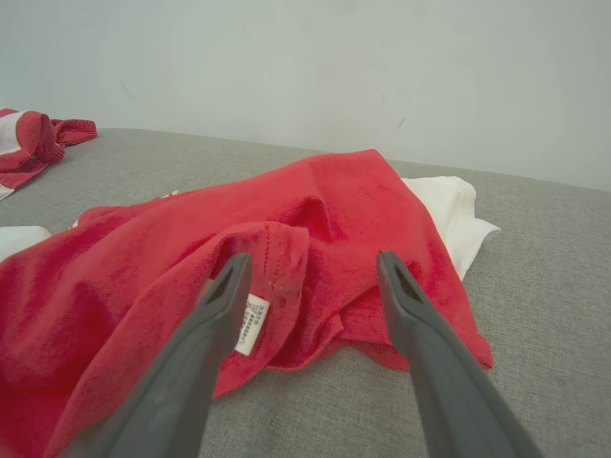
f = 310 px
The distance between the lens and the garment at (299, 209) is 6.5 inches.
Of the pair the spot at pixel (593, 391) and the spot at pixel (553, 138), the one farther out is the spot at pixel (553, 138).
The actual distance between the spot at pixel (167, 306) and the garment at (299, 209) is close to 3.0 inches.
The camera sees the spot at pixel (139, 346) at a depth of 5.5 inches.
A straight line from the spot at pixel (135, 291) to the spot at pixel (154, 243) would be 1.0 inches long.
